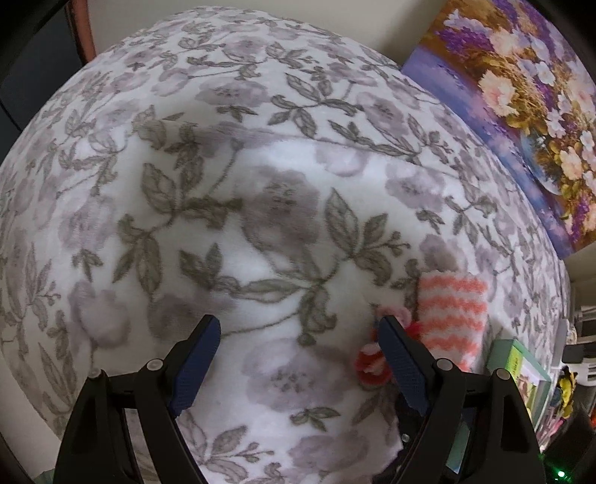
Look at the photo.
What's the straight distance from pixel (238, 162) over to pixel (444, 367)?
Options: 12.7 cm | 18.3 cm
18.3 cm

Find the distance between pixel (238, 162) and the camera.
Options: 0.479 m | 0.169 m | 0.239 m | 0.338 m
0.169 m

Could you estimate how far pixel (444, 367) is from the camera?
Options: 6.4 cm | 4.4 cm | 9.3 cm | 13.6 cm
6.4 cm

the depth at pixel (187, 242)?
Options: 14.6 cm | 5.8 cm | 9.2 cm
14.6 cm

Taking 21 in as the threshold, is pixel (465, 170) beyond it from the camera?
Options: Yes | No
No

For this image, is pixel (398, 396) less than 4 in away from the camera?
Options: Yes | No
No

